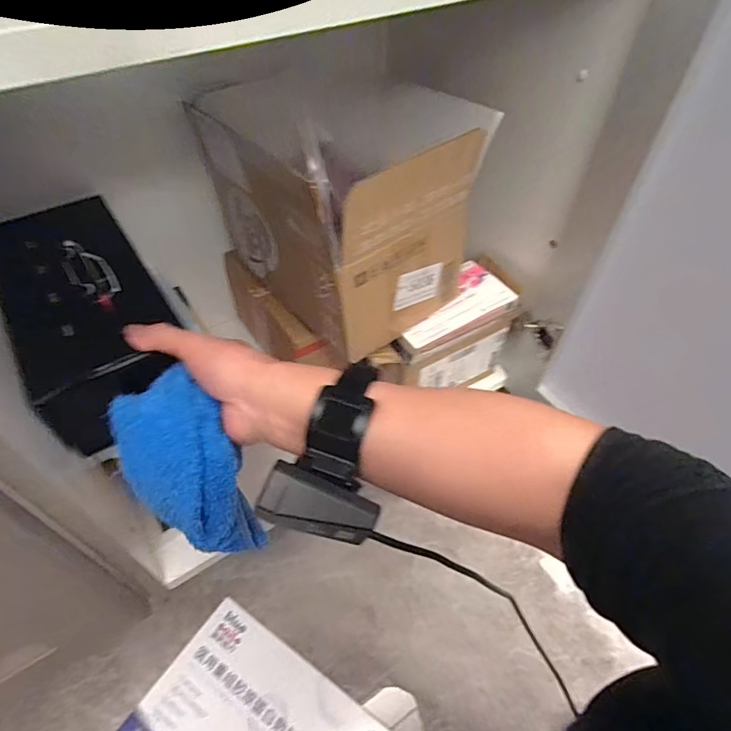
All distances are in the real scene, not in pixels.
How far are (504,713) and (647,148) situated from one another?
1.901ft

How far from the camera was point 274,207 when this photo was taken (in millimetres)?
435

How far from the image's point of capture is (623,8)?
332 millimetres

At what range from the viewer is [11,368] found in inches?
12.51

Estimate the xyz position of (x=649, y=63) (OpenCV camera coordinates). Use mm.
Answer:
(198, -210, 328)

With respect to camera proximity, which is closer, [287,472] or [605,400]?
[287,472]

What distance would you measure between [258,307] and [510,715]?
0.548m

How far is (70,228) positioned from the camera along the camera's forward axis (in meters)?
0.447

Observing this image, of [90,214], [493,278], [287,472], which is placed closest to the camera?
[287,472]

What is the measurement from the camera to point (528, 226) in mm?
483

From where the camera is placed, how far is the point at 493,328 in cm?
53.0

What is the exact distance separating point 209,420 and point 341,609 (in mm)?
391

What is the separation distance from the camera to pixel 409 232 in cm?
40.2

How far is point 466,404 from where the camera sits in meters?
0.272

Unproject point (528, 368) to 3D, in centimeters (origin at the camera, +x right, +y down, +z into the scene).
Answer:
(19.8, 0.3, 57.4)

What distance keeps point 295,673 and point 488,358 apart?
0.384 m

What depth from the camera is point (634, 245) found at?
391 millimetres

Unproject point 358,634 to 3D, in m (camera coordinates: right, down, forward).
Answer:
(-0.008, 0.329, 0.576)

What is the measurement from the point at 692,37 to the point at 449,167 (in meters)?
0.169

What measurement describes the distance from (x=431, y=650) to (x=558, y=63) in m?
0.622

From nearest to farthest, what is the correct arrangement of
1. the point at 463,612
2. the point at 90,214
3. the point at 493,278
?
the point at 90,214
the point at 493,278
the point at 463,612

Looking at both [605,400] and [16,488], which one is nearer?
[16,488]

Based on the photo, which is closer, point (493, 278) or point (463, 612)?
point (493, 278)
